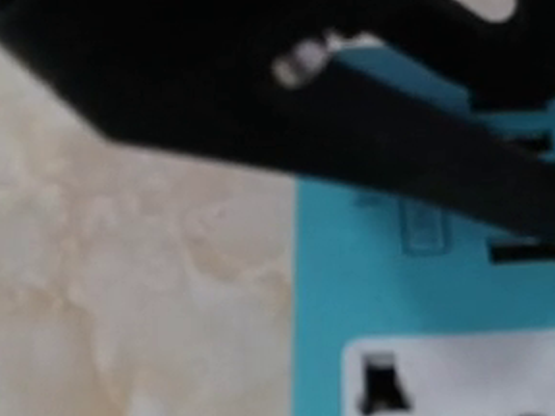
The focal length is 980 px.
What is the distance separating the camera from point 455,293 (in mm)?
141

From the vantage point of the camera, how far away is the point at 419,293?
14.2 cm

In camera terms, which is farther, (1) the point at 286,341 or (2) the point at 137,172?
(2) the point at 137,172

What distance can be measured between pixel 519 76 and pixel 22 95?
0.116 meters

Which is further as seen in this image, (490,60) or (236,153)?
(490,60)

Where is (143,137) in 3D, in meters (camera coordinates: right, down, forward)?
(-0.013, -0.007, 0.097)

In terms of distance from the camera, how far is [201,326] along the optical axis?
0.178 metres

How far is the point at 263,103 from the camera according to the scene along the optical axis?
0.324 ft

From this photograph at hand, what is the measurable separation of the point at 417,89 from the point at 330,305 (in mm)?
44

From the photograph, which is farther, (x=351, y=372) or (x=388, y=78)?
(x=388, y=78)

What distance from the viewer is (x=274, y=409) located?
166mm

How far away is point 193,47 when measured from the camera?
0.090m

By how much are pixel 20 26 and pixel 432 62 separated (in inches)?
3.42

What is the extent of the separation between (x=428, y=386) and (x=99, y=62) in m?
0.068

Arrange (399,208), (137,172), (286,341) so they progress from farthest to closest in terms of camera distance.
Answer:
1. (137,172)
2. (286,341)
3. (399,208)

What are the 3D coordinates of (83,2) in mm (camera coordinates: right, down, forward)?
(-17, -18, 84)

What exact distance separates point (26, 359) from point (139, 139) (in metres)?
0.093

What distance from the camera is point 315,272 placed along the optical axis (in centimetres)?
14.6

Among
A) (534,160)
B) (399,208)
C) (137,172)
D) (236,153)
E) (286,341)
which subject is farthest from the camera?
(137,172)

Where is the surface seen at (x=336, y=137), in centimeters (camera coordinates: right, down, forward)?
(0.6, -0.8, 10.7)

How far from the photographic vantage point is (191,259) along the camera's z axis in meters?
0.188

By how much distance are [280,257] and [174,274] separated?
0.020m

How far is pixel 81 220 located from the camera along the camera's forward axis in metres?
0.196
